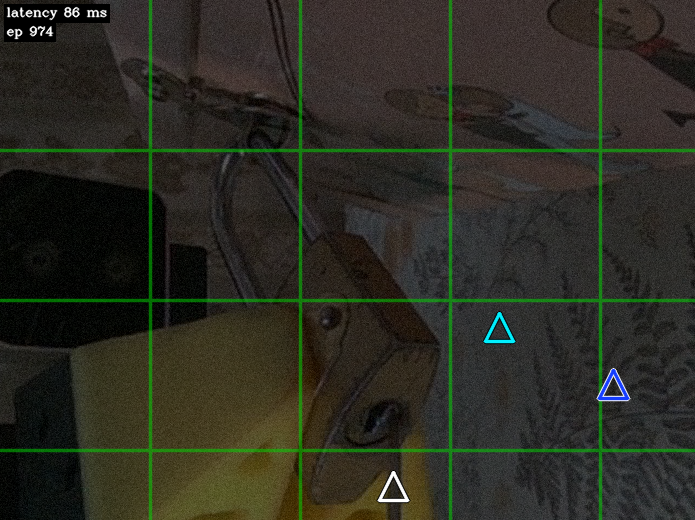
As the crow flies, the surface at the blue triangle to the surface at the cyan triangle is 9 centimeters.
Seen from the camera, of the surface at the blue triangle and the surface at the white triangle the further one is the surface at the blue triangle.
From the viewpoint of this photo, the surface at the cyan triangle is 34 centimeters away.
